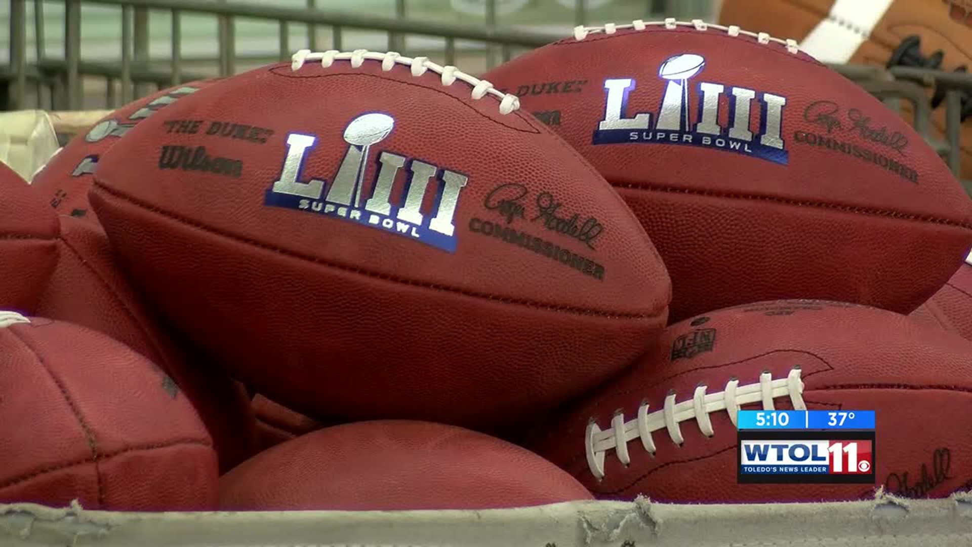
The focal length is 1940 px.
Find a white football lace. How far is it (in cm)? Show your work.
Position in the image: (415, 69)
Edges: (300, 49), (518, 99)
Apparent span = √((518 − 300)² + (99 − 49)²) = 224 px
Actual span ≈ 11.2 cm
Depth = focal length × actual span ÷ apparent span = 1940 × 11.2 ÷ 224 = 97.0 cm
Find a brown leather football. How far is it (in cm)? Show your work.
Position in the image: (382, 241)
Edges: (98, 171), (666, 311)
Apparent span = √((666 − 98)² + (311 − 171)²) = 585 px
Actual span ≈ 27.5 cm
Depth = focal length × actual span ÷ apparent span = 1940 × 27.5 ÷ 585 = 91.2 cm
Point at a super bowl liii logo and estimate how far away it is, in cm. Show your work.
Position in the image: (382, 186)
Edges: (283, 164), (456, 205)
Apparent span = √((456 − 283)² + (205 − 164)²) = 178 px
Actual span ≈ 8.2 cm
Depth = focal length × actual span ÷ apparent span = 1940 × 8.2 ÷ 178 = 89.4 cm
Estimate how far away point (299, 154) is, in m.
0.907
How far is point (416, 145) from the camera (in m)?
0.911
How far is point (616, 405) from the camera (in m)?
0.951
